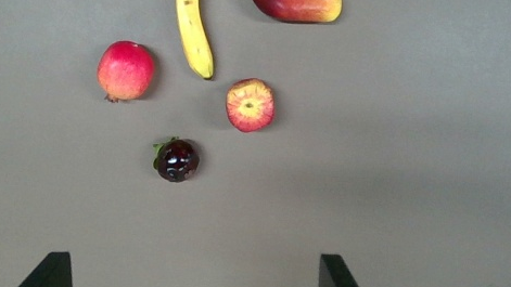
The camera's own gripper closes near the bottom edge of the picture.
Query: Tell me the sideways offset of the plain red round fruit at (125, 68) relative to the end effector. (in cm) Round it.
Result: 12 centimetres left
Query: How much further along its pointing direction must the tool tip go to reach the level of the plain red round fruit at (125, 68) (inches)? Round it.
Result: Roughly 16 inches
